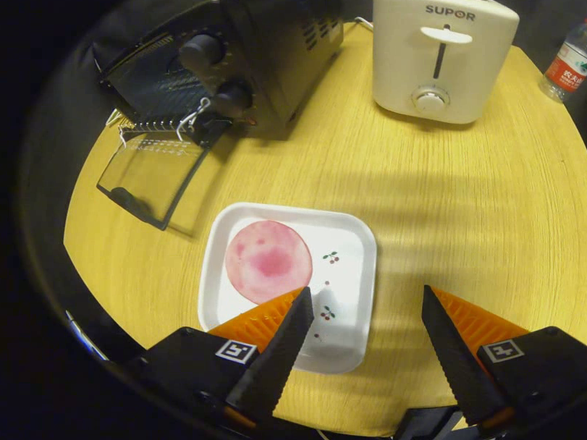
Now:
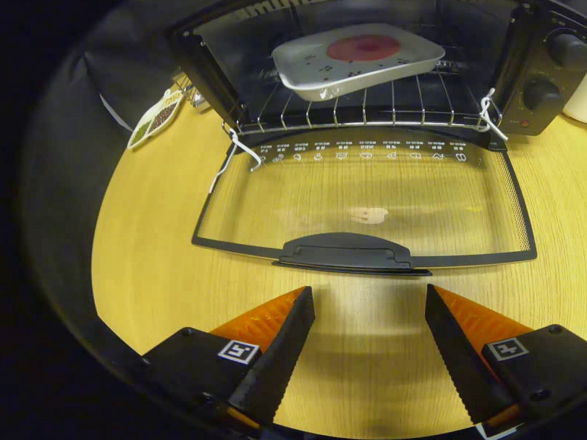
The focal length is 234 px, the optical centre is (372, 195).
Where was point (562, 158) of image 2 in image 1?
[305, 146]
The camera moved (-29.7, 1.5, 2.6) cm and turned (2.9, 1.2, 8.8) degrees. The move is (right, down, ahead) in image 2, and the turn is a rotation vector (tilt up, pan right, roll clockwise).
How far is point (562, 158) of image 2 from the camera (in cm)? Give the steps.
Same point in image 1: (305, 146)
Lens distortion: too large to triangulate
Depth ≈ 19.7 cm
